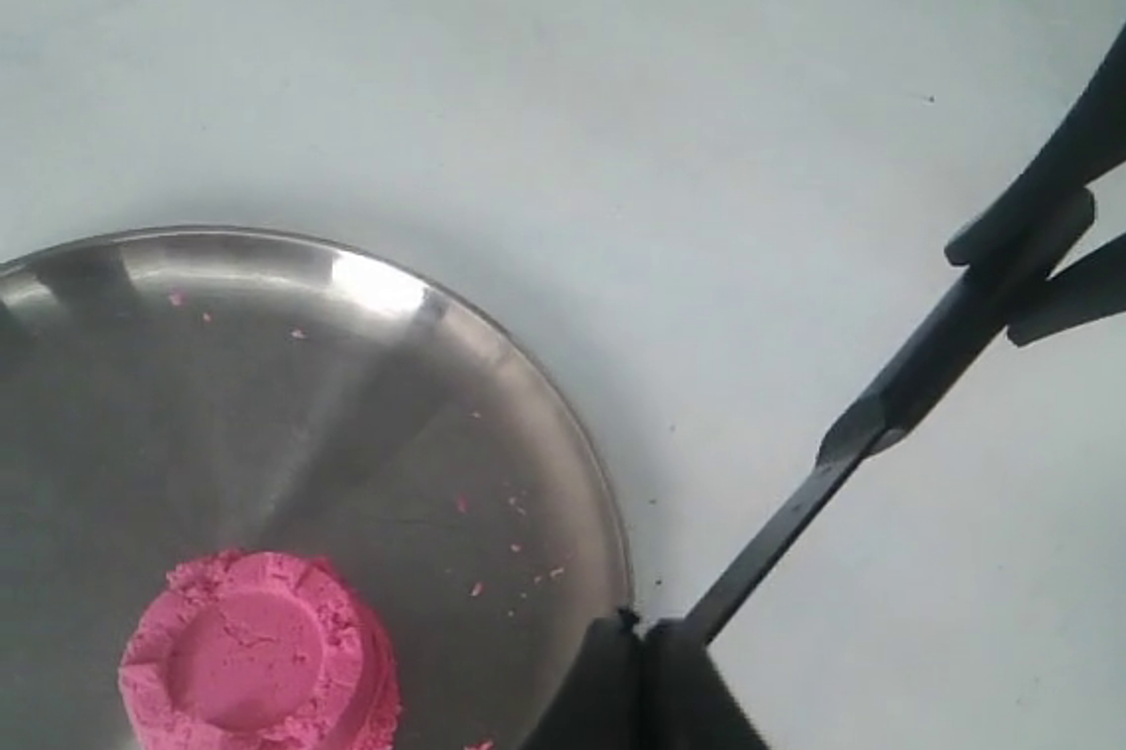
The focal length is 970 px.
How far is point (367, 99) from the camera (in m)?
0.415
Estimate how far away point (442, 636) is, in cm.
32.3
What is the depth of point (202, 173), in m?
0.380
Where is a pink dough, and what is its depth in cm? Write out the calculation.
Position in the image: (256, 681)
Edges: (127, 708), (393, 657)
Apparent size = sqrt((393 - 127)^2 + (708 - 657)^2) = 271 px
True size ≈ 7.5 cm
Distance = focal length * true size / apparent size = 970 * 7.5 / 271 = 26.8 cm
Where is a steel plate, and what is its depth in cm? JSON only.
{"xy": [495, 378], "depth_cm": 35.8}
